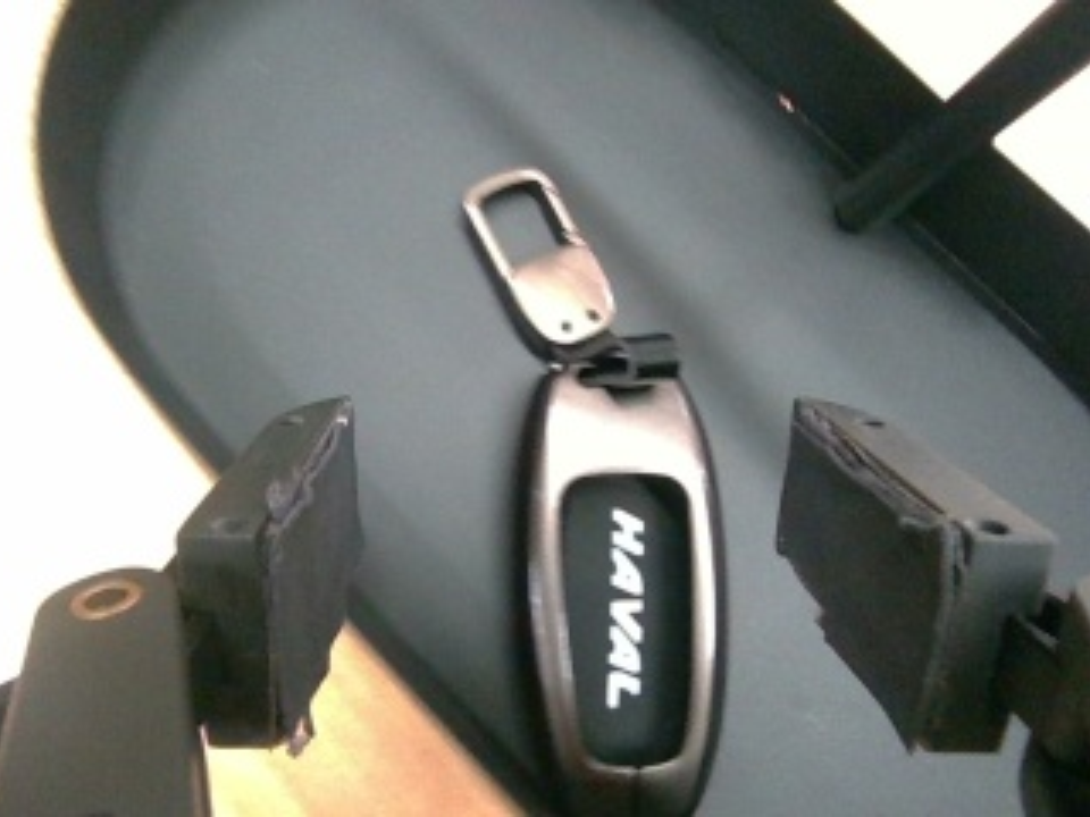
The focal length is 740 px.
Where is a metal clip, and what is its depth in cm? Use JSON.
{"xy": [539, 260], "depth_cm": 16.9}
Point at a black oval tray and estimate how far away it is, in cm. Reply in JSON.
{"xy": [298, 154], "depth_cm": 17.2}
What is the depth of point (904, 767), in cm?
15.3
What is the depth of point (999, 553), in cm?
6.5
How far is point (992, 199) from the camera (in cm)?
16.1
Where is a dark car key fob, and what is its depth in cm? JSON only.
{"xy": [625, 611], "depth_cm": 13.4}
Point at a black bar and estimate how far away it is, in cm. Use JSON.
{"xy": [975, 103], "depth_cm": 13.3}
